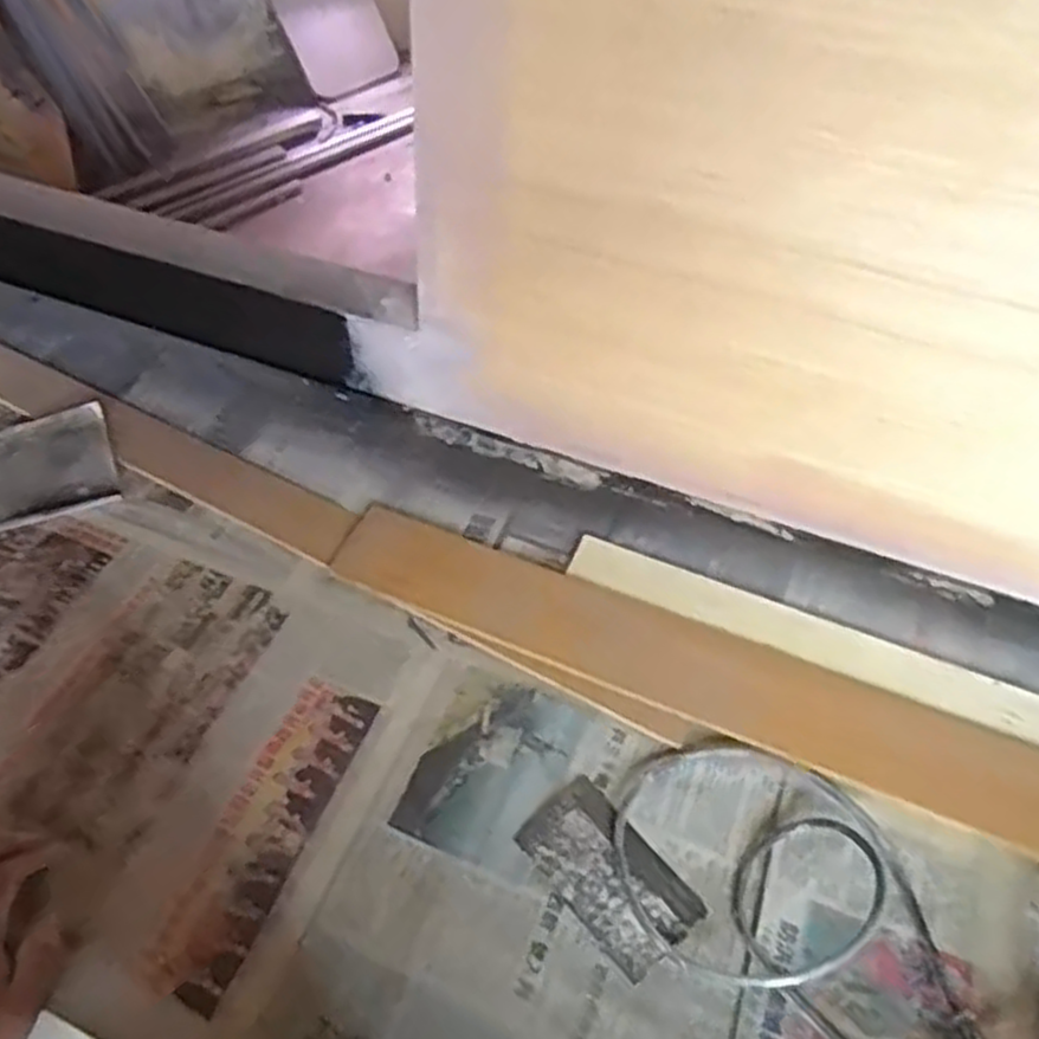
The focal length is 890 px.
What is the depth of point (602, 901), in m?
0.59
